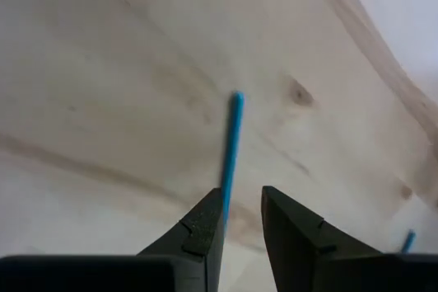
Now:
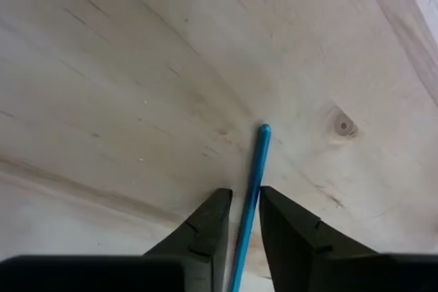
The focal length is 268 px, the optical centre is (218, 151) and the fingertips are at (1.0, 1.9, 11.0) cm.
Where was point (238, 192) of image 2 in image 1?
[214, 160]
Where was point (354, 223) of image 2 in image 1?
[320, 189]
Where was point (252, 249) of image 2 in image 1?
[232, 218]
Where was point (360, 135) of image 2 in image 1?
[315, 105]
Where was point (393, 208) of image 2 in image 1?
[355, 174]
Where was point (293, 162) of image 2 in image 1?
[259, 130]
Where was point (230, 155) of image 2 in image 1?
[205, 126]
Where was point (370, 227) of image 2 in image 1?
[335, 191]
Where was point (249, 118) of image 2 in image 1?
[216, 91]
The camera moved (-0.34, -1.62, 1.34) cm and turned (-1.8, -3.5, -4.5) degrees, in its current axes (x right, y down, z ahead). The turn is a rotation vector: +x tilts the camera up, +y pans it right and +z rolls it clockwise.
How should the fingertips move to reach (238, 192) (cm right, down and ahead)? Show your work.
In image 1: (214, 160)
Lens distortion: small
Corrected for the turn = (214, 160) rotated by (1.8, 3.5, 4.5) degrees = (230, 152)
Parallax in y = 152 − 192 = -40 px
Pixels from centre = 152 − 151 = 1 px
Depth = (focal length × move down − pixels from centre × move ahead) / parallax = (268 × (-1.62) − 1 × 1.34) / (-40) = (-434.16 − 1.34) / (-40) = -435.5 / (-40) = 10.9 cm
Right of the camera = (x − centre x) × depth / focal length = (238 − 218) × 10.9 / 268 = 0.8 cm
Down from the camera = (y − centre y) × depth / focal length = (192 − 151) × 10.9 / 268 = 1.7 cm
From the fingertips = (right, down, depth) − fingertips = (0.8, 1.7, 10.9) − (1.0, 1.9, 11.0) = (-0.2, -0.2, -0.1) cm
If I closed now, would that point be between the fingertips? yes
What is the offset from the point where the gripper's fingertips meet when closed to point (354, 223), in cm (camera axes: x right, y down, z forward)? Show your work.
In image 1: (320, 189)
Lens distortion: small
Corrected for the turn = (320, 189) rotated by (1.8, 3.5, 4.5) degrees = (336, 190)
Parallax in y = 190 − 223 = -33 px
Pixels from centre = 190 − 151 = 39 px
Depth = (focal length × move down − pixels from centre × move ahead) / parallax = (268 × (-1.62) − 39 × 1.34) / (-33) = (-434.16 − 52.26) / (-33) = -486.42 / (-33) = 14.7 cm
Right of the camera = (x − centre x) × depth / focal length = (354 − 218) × 14.7 / 268 = 7.5 cm
Down from the camera = (y − centre y) × depth / focal length = (223 − 151) × 14.7 / 268 = 3.9 cm
From the fingertips = (right, down, depth) − fingertips = (7.5, 3.9, 14.7) − (1.0, 1.9, 11.0) = (6.5, 2.0, 3.7) cm
If I closed now, would that point be between the fingertips? no
